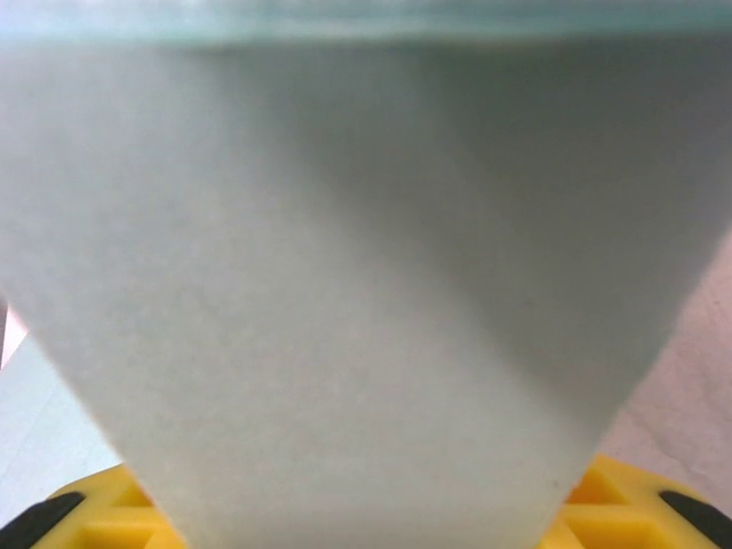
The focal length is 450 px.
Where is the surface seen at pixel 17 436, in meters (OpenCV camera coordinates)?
(-0.193, 0.090, 0.250)

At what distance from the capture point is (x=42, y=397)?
253 mm

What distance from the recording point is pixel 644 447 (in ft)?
0.699

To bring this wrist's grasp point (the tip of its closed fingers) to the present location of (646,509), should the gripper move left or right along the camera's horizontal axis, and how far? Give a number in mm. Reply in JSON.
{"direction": "right", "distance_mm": 35}

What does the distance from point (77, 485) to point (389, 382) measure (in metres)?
0.051

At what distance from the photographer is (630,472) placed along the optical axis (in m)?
0.066

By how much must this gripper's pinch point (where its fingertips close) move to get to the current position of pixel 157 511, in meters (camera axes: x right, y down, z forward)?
(-0.028, -0.004, -0.035)

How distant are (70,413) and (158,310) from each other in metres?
0.260

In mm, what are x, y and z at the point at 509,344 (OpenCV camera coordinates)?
(17, 8, 51)

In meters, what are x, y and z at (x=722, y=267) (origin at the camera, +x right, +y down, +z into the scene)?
(0.182, -0.005, 0.224)

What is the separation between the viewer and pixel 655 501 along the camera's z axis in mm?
59

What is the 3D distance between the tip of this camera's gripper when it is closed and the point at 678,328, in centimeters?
20.3

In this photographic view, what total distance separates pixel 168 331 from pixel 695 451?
25.2 centimetres

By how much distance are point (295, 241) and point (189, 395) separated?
0.072 ft

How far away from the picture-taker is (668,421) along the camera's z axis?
0.214 metres

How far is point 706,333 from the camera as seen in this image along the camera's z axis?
0.720 ft

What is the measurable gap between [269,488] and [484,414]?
0.089ft

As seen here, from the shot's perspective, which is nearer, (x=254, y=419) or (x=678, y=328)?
(x=254, y=419)

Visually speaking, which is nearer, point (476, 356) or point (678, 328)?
point (476, 356)

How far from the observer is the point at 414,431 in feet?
0.170

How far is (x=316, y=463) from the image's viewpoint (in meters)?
0.053

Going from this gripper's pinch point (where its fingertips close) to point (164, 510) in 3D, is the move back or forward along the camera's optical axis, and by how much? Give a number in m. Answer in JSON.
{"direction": "back", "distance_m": 0.035}

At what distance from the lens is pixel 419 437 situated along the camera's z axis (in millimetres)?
52

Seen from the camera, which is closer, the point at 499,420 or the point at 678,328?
the point at 499,420
